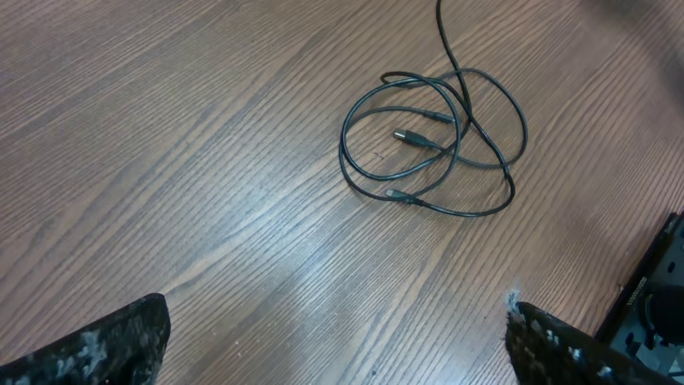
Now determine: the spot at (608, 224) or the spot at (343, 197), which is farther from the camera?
spot at (608, 224)

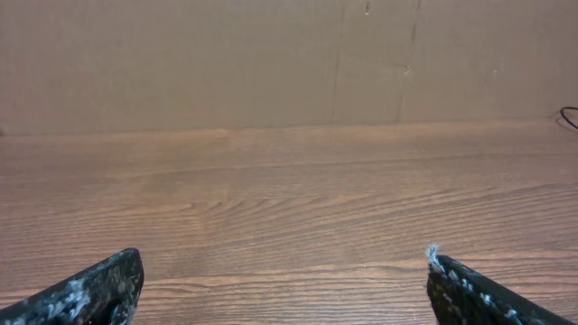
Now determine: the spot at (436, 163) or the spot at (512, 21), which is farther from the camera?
spot at (512, 21)

